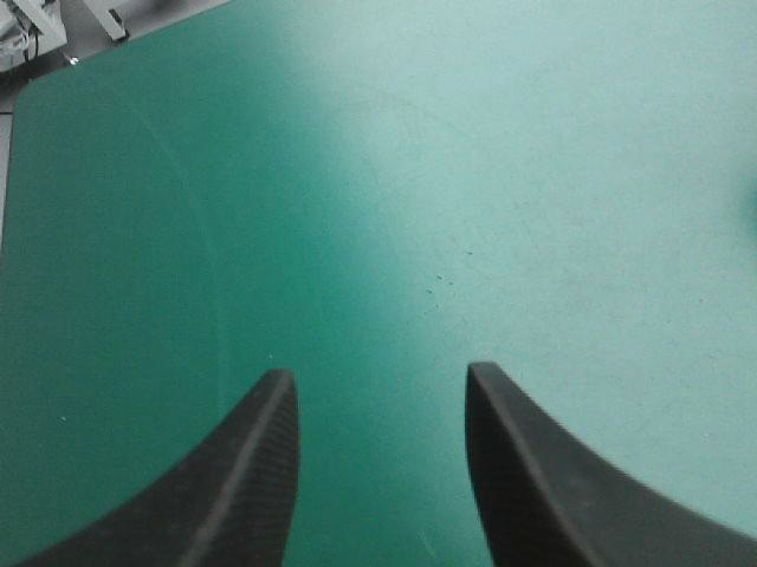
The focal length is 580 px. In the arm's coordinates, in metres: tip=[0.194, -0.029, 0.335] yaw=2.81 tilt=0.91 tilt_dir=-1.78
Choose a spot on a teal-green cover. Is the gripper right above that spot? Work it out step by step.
Teal-green cover: at (509, 165)
Spot straight below the gripper: (453, 534)
Offset right in the picture ~ 0.068 m
Offset up in the picture ~ 0.257 m
Picture right, in the arm's axes = (cos(yaw), sin(yaw)) = (cos(2.81), sin(2.81)) = (-0.946, 0.326)
Picture up, in the arm's axes = (-sin(yaw), cos(yaw)) = (-0.326, -0.946)
Move = offset right * picture right + offset up * picture up = 0.068 * (-0.946, 0.326) + 0.257 * (-0.326, -0.946) = (-0.148, -0.221) m
New position = tip + move = (0.194, -0.029) + (-0.148, -0.221) = (0.046, -0.250) m
Distance to move = sqrt((-0.148)**2 + (-0.221)**2) = 0.266 m
Lined up (within 0.02 m)? 0.266 >= 0.02, so no
